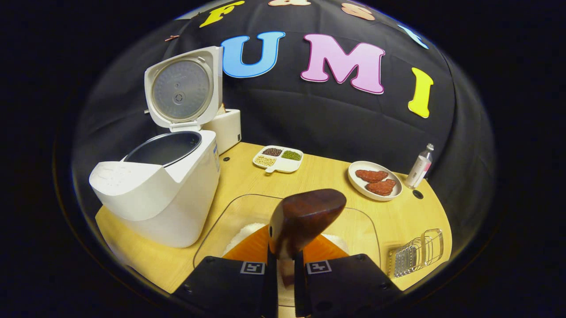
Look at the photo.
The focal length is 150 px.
Say the depth of point (189, 125). 28.5 centimetres.
Does point (313, 80) sit beyond the 100 centimetres mark from the camera? Nope.
Let me know whether point (338, 200) is farther from the camera than 9.4 centimetres. Nope.
Work out how far point (378, 179) is from the camera's viewpoint. 40.4 centimetres.
Is point (246, 178) nearer to the camera than point (382, 243), or the other way round? Point (382, 243).
Quick one: depth of point (267, 214)? 28.1 centimetres.
So how far is point (246, 178) from point (267, 214)? 15.2 centimetres.
